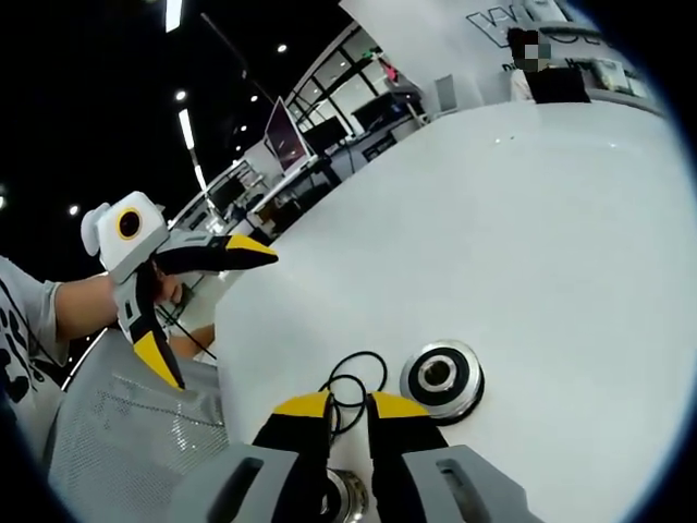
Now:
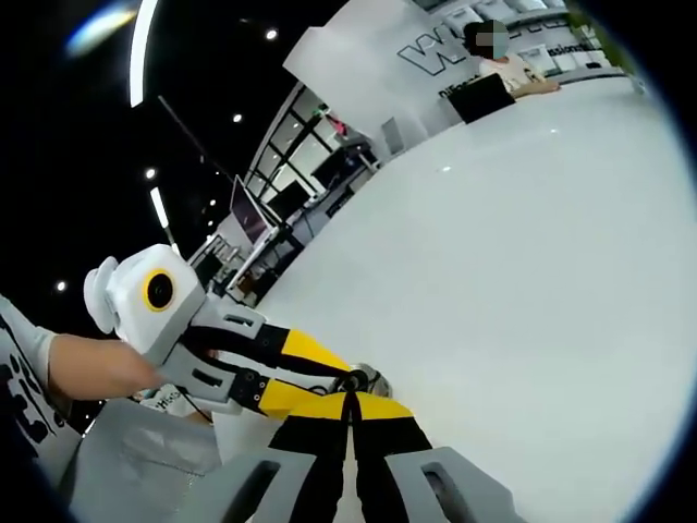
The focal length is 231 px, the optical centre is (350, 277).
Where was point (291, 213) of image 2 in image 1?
[325, 147]
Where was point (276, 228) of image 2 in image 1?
[314, 156]
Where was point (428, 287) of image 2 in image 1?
[517, 261]
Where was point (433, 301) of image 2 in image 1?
[526, 280]
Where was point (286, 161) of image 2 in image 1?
[328, 97]
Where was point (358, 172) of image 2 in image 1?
[403, 120]
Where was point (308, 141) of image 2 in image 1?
[354, 81]
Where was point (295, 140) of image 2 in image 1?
[340, 77]
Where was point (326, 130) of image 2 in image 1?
[375, 72]
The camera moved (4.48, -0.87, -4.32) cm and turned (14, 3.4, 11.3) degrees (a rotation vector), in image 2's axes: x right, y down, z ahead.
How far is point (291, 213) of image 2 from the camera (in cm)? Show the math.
Match in image 1: (325, 147)
Lens distortion: too large to triangulate
Estimated depth ≈ 214.7 cm
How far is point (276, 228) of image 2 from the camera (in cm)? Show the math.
Match in image 1: (314, 156)
Lens distortion: too large to triangulate
Estimated depth ≈ 66.6 cm
